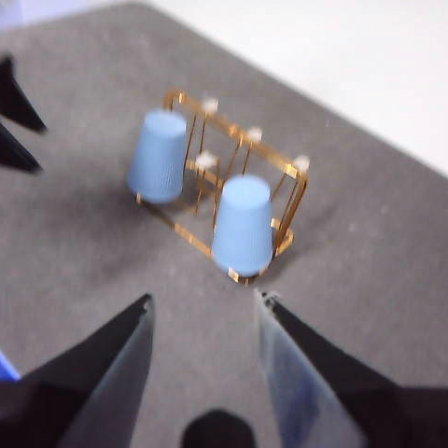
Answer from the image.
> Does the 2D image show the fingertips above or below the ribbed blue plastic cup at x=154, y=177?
In the 2D image, the fingertips are below the ribbed blue plastic cup at x=154, y=177.
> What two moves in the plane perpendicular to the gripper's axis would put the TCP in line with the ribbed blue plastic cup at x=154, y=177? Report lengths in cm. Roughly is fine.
To center the ribbed blue plastic cup at x=154, y=177 on the tool axis, the gripper moves 8 cm to the left and 7 cm down.
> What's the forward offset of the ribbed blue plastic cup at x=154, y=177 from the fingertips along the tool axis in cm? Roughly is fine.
Moving straight along its axis, the tool tip reaches the level of the ribbed blue plastic cup at x=154, y=177 after 42 cm.
